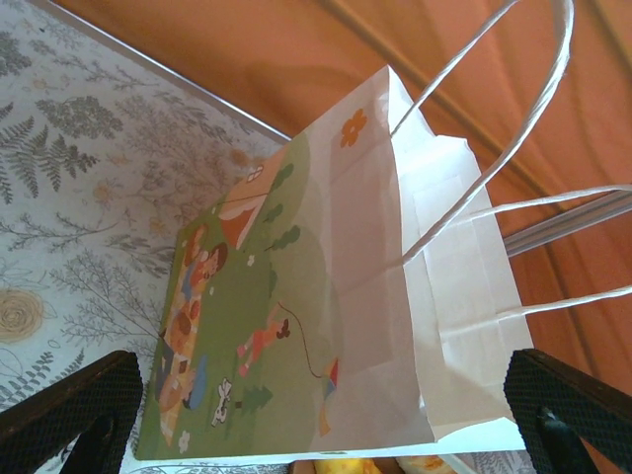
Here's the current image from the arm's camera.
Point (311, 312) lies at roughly 20 centimetres from the camera.
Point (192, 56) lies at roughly 50 centimetres from the camera.
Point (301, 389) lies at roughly 19 centimetres from the camera.
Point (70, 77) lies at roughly 39 centimetres from the camera.
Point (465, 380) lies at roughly 23 centimetres from the camera.
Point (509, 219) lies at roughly 85 centimetres from the camera.
